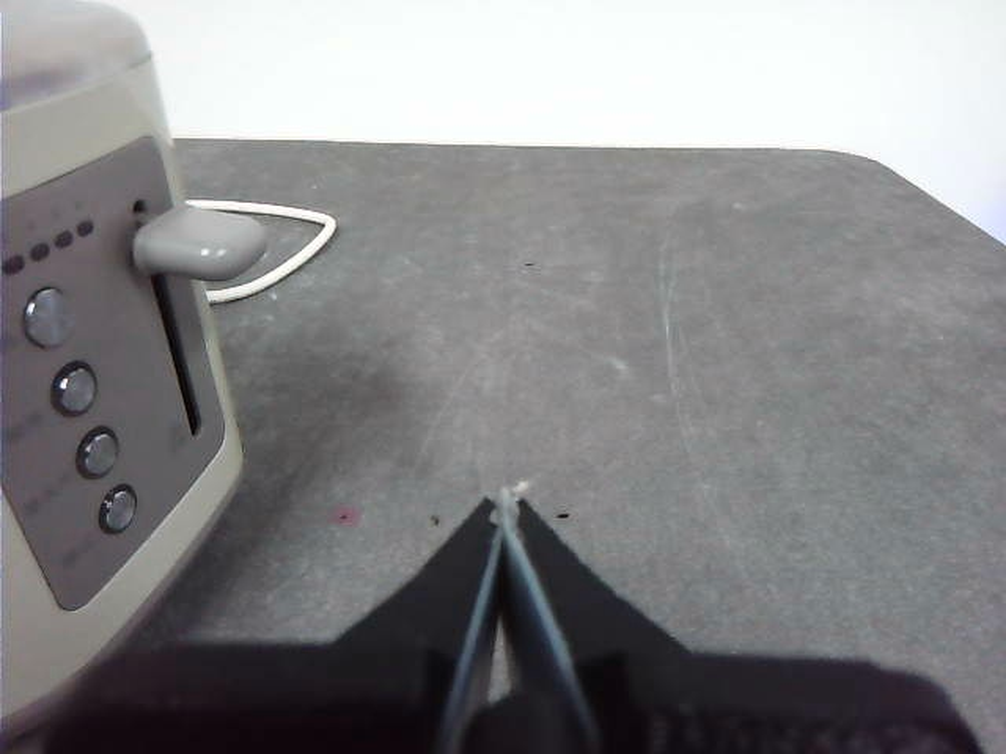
Operator: Could you tell me the width of the button at x=47, y=313? No need to be exact. Don't use digits.
Robot: ten millimetres
Operator: Work out how far the button at x=47, y=313 is from the camera's viewpoint. No need to be exact. Don't use digits.
Robot: one hundred seventy millimetres
